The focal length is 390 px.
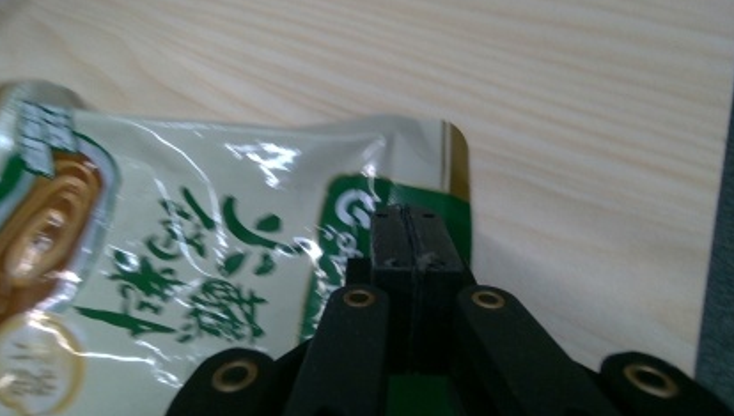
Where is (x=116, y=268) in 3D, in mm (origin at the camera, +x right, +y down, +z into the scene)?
(-75, 18, 114)

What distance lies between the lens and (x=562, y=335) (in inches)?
4.49

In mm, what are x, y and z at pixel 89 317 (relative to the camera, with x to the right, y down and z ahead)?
(-80, 32, 110)

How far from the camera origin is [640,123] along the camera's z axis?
0.140 metres

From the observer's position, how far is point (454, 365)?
0.072 metres

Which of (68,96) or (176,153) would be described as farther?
(68,96)

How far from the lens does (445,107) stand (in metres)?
0.146

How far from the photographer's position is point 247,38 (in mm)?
162

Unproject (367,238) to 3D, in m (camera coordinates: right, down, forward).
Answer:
(0.000, 0.009, 0.113)

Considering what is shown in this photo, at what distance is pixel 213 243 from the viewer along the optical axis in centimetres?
11.7

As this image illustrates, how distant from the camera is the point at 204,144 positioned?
121 mm

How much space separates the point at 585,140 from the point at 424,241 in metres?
0.092

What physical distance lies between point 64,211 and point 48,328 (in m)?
0.036

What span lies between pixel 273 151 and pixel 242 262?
0.118 feet

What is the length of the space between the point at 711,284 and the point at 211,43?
20.0 cm

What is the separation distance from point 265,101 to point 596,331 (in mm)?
138

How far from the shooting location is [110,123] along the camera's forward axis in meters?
0.123

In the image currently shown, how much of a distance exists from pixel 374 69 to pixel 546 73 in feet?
0.220

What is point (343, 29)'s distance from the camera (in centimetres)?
16.2

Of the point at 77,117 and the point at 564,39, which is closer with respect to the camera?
the point at 77,117
